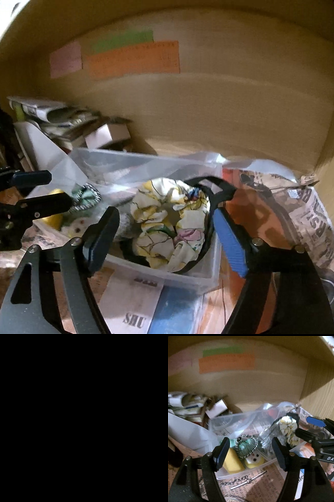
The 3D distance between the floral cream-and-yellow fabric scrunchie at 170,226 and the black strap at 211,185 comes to 0.06 metres.
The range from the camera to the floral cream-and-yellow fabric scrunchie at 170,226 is 0.14 metres.
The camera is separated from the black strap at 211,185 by 0.16 metres.
